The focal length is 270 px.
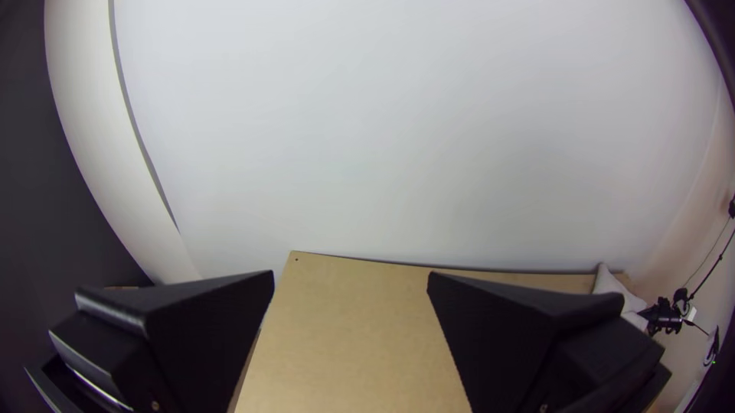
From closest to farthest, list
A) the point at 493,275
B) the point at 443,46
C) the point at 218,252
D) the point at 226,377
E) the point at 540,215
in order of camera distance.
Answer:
the point at 226,377 < the point at 443,46 < the point at 540,215 < the point at 493,275 < the point at 218,252

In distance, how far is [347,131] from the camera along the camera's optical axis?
1.491ft

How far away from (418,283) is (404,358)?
0.192 meters

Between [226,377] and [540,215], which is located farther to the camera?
[540,215]

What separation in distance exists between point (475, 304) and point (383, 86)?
0.397 meters

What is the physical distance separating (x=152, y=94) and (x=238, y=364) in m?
0.640

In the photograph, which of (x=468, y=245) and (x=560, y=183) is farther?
(x=468, y=245)

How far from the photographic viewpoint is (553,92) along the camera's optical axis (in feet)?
1.088

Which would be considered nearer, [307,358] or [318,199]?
[307,358]

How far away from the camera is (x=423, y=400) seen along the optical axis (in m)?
0.391

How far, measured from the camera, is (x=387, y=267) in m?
0.636

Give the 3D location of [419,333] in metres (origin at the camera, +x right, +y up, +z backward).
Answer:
(0.144, -0.263, -0.503)

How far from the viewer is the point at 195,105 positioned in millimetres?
450

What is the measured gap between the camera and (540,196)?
1.554ft

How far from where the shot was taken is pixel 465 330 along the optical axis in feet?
0.245

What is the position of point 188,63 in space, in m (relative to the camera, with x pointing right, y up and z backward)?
(-0.321, 0.290, -0.392)

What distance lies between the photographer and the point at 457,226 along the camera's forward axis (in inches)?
21.96

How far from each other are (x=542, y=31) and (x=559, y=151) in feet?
0.791

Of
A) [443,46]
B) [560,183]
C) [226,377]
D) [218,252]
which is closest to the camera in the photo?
[226,377]

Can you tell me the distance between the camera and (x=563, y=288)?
54.9 cm

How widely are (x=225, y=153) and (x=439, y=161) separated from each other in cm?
43.6

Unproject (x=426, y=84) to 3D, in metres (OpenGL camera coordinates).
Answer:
(0.122, 0.202, -0.380)

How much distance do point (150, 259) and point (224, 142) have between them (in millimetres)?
837
